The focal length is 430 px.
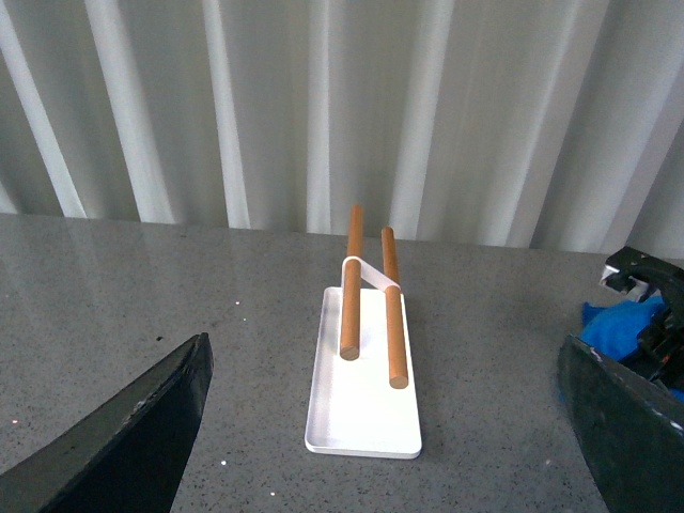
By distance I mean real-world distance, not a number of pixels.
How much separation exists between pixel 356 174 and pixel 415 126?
11.7 centimetres

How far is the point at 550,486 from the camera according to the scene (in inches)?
14.44

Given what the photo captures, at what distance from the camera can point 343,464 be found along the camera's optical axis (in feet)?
1.230

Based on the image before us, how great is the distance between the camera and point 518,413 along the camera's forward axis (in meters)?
0.434

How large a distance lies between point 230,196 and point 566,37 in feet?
1.750

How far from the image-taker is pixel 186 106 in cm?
66.1

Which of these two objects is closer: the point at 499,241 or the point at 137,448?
the point at 137,448

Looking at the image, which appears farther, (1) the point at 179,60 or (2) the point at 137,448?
(1) the point at 179,60

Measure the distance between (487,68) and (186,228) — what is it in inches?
21.27

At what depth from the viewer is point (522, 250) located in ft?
2.401

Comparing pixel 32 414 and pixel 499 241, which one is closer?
pixel 32 414

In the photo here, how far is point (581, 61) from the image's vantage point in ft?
1.828

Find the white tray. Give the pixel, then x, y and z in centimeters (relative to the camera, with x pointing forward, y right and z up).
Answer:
[342, 422], at (41.1, 0.1, -15.4)

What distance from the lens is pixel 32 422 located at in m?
0.399

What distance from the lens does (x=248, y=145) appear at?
2.138 feet

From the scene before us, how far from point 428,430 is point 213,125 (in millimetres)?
542

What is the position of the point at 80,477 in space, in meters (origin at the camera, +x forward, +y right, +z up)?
(0.059, -0.036, -0.030)

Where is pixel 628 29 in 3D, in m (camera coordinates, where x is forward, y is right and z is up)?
(0.557, 0.379, 0.308)
